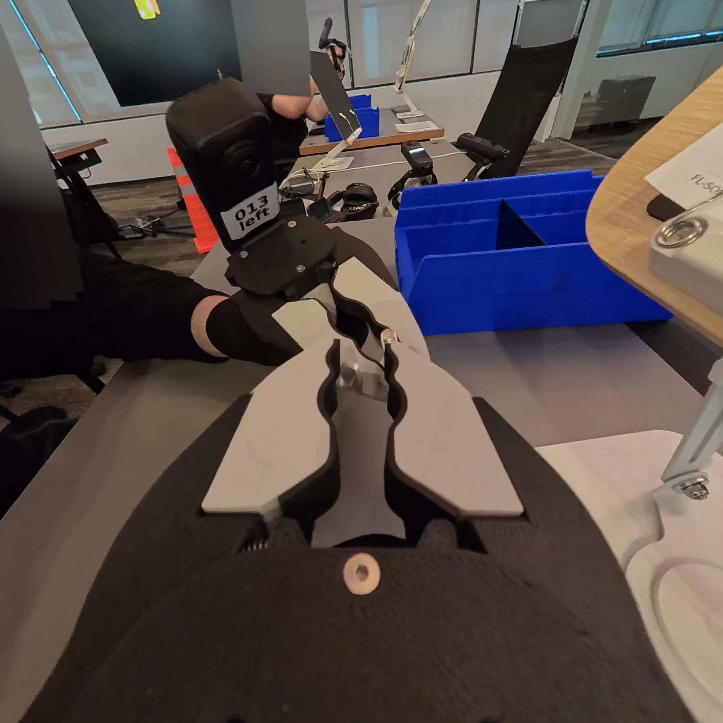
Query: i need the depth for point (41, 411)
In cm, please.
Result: roughly 104.3 cm
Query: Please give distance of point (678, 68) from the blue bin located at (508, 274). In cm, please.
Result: roughly 600.9 cm
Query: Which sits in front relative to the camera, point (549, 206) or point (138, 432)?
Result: point (138, 432)
